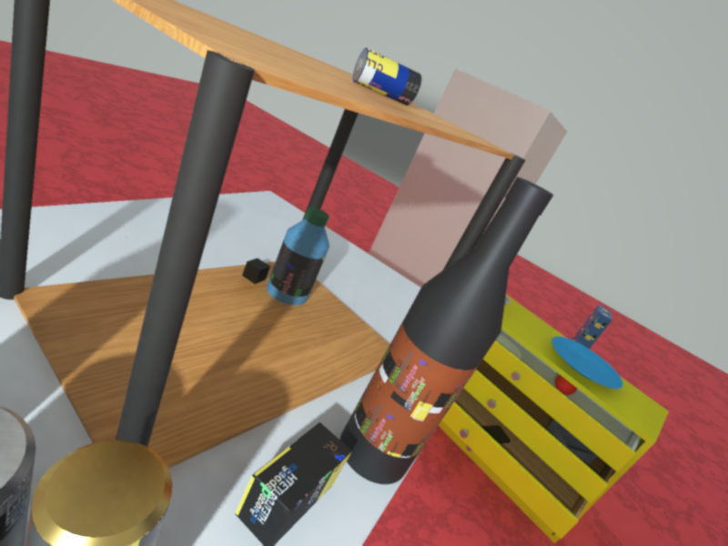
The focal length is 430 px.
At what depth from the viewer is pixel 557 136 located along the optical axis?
183.1 centimetres

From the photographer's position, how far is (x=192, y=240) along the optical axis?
22.0 cm

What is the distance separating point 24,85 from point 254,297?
1.075 ft

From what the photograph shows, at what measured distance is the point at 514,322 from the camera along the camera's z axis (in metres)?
1.586

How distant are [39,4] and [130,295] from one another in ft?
0.929

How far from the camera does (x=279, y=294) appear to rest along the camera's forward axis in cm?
60.0

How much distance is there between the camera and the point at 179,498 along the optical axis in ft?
1.082

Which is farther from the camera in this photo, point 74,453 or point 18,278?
point 18,278

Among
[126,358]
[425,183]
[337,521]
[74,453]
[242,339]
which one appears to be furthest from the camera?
[425,183]

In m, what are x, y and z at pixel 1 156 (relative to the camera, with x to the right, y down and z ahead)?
(-1.769, -0.566, 2.122)

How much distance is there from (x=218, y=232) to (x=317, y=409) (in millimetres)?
379

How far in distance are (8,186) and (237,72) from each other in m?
0.314

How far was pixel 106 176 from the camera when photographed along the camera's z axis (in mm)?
2386

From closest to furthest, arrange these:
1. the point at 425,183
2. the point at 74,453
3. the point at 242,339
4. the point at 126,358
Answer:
the point at 74,453
the point at 126,358
the point at 242,339
the point at 425,183

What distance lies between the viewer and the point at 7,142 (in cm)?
35.8

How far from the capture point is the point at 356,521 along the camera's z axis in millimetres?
372

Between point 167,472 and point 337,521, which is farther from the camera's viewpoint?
point 337,521

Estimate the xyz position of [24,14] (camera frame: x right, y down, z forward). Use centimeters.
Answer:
(-24.8, -18.9, 31.7)

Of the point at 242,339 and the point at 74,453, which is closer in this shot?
the point at 74,453

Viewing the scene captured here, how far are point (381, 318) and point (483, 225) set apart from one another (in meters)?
0.244

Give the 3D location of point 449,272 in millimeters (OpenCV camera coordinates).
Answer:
(69, 0, 355)

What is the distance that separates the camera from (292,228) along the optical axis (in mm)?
581

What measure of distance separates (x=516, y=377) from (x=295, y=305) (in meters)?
0.983
